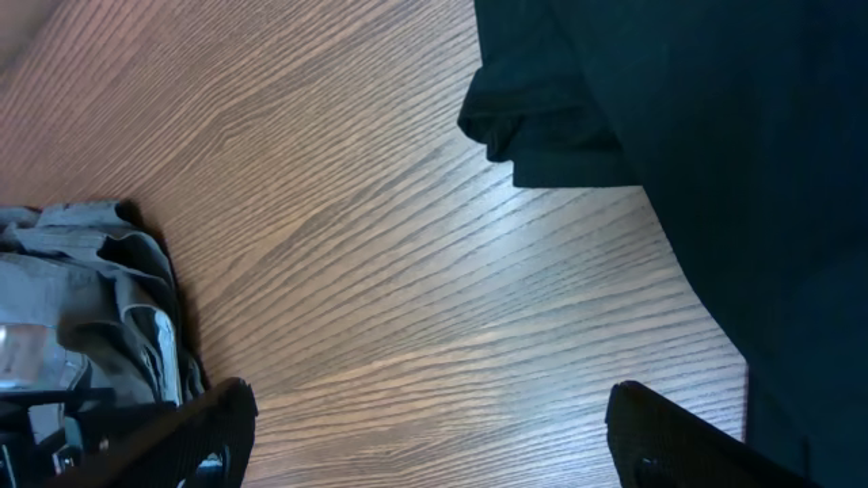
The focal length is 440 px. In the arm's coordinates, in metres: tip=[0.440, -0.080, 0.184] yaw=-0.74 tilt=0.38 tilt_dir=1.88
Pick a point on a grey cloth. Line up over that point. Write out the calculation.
Grey cloth: pixel (86, 269)
Going straight down, the gripper lands at: (533, 229)
Gap right in the image ≈ -0.373 m
Gap up in the image ≈ -0.057 m
Image right, in the arm's axes = (cos(yaw), sin(yaw)) = (cos(-0.74), sin(-0.74)) = (0.738, -0.674)
Image up, in the arm's axes = (-sin(yaw), cos(yaw)) = (0.674, 0.738)
Move = gap right * image right + gap up * image up = -0.373 * (0.738, -0.674) + (-0.057) * (0.674, 0.738) = (-0.314, 0.209) m
New position = tip + move = (0.440, -0.080) + (-0.314, 0.209) = (0.126, 0.129) m
Distance to move = sqrt((-0.314)^2 + 0.209^2) = 0.377 m
Lined up before moving (within 0.02 m)? 0.377 >= 0.02, so no
